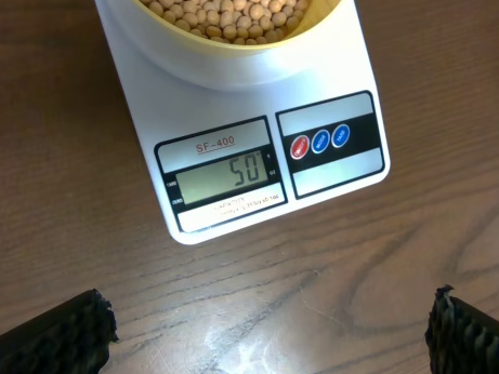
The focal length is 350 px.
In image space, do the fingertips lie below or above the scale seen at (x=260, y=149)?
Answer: In the image, the fingertips are below the scale seen at (x=260, y=149).
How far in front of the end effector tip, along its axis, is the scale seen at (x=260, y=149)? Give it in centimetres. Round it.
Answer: Along where the gripper points, the separation between its tips and the scale is 13 cm.
